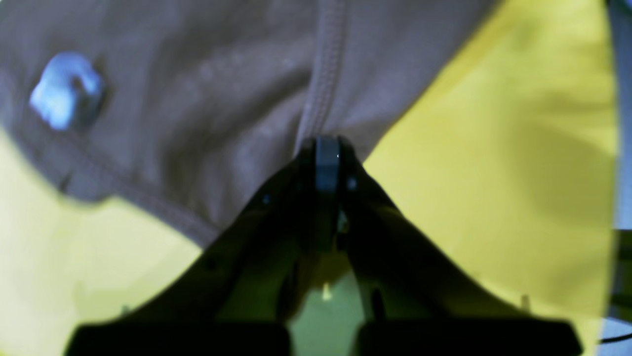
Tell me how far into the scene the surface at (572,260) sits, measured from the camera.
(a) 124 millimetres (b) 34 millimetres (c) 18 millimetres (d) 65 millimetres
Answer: a
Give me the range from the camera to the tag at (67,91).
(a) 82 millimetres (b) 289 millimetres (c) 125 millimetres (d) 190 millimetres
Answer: c
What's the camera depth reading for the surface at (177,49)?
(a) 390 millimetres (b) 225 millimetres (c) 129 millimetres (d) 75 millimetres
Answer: c
